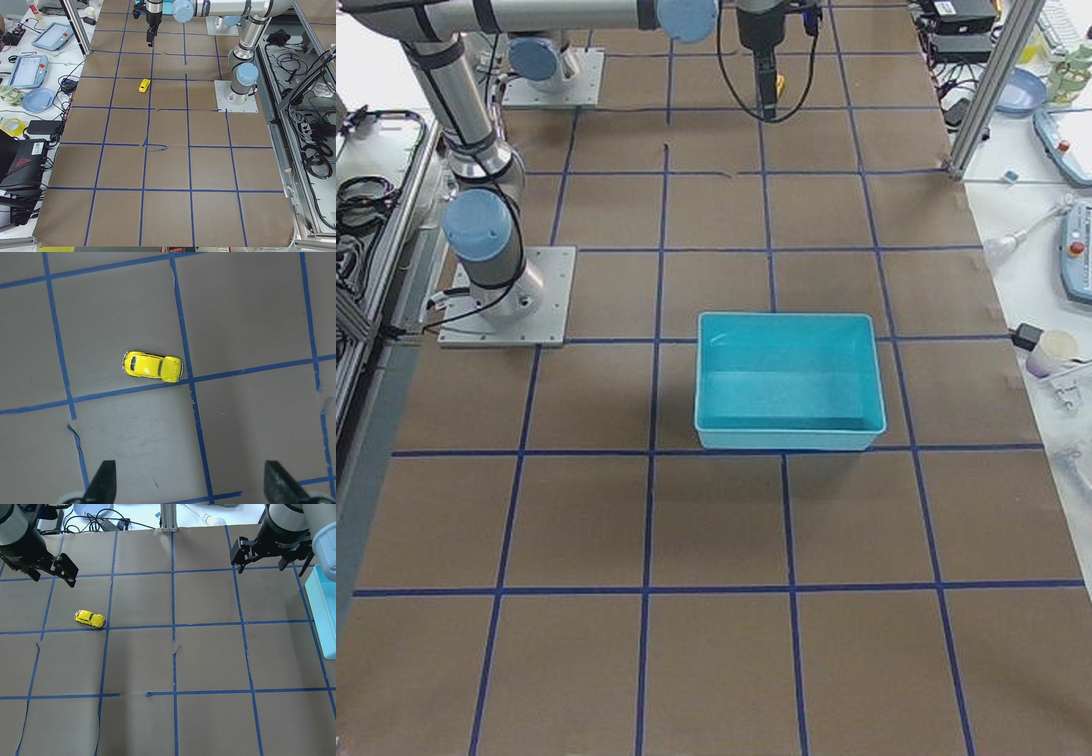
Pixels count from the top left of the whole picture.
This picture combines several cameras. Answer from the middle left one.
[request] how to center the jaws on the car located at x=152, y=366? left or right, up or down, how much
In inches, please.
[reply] Adjust 1.7 inches left and 2.0 inches up.
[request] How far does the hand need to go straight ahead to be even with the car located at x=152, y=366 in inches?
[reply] Roughly 11.2 inches.
